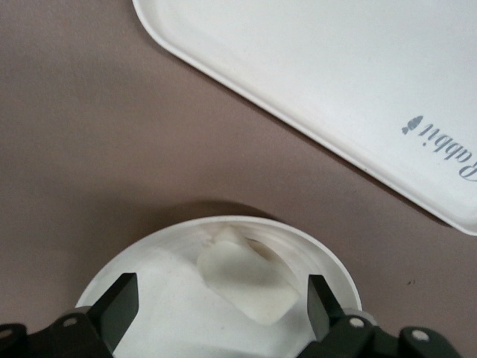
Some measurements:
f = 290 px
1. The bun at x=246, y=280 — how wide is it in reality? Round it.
4 centimeters
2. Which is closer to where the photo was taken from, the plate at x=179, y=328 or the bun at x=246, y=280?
the bun
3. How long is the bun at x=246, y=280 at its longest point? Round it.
6 centimeters
